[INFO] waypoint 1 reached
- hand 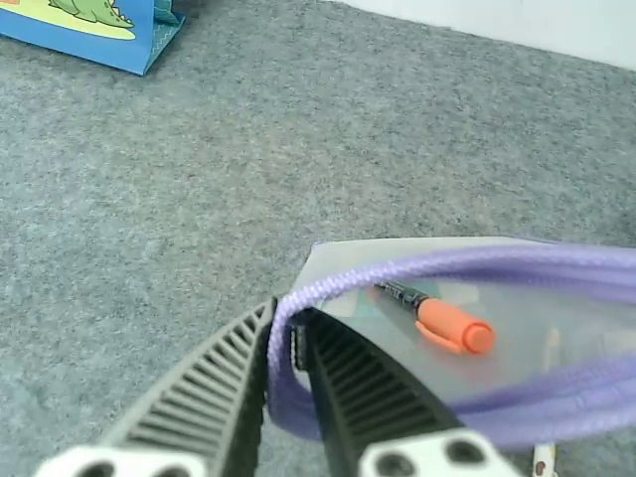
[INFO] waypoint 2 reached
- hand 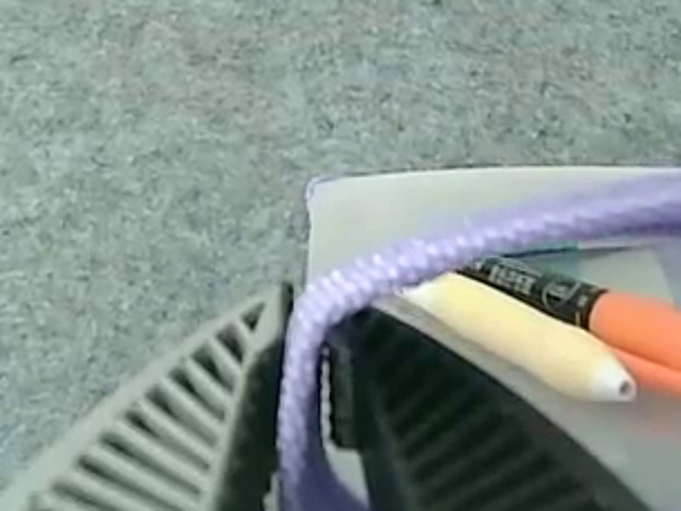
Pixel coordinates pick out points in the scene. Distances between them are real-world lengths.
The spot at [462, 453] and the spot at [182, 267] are 21 centimeters apart.
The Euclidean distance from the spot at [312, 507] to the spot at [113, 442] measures 3 centimeters.
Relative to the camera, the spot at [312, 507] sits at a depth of 12 centimeters.
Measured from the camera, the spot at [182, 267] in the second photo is 30 centimeters away.
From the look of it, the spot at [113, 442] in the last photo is 11 centimeters from the camera.
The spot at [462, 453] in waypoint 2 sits 11 centimeters from the camera.
